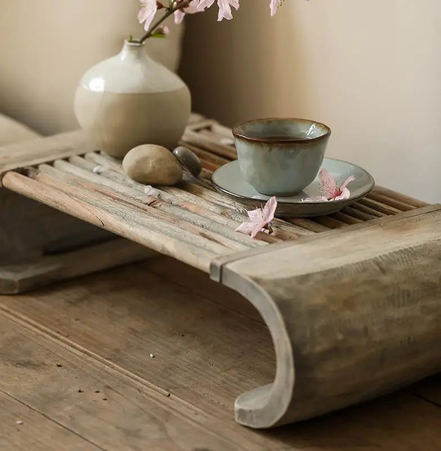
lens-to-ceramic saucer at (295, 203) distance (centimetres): 106.2
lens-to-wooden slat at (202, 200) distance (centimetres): 111.0
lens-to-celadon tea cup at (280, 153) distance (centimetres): 106.3
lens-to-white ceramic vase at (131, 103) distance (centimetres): 119.3
